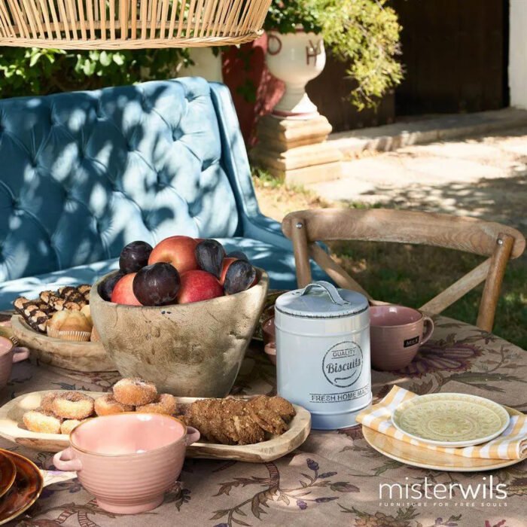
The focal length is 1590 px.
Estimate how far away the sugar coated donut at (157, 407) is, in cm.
212.1
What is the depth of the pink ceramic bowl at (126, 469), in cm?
198.9
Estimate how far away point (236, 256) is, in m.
2.36
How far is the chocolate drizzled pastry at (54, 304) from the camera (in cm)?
255.7
